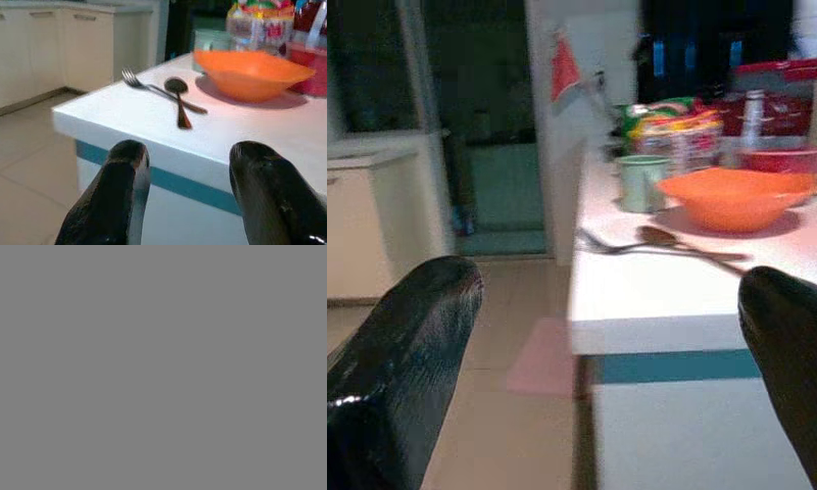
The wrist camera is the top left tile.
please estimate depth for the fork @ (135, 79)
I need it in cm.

About 50.9 cm.

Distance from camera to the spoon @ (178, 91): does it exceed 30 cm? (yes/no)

Yes.

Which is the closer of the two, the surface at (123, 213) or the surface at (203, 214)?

The surface at (123, 213).

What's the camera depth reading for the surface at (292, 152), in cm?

About 32.6 cm.

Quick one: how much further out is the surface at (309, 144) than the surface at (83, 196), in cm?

About 27.9 cm.

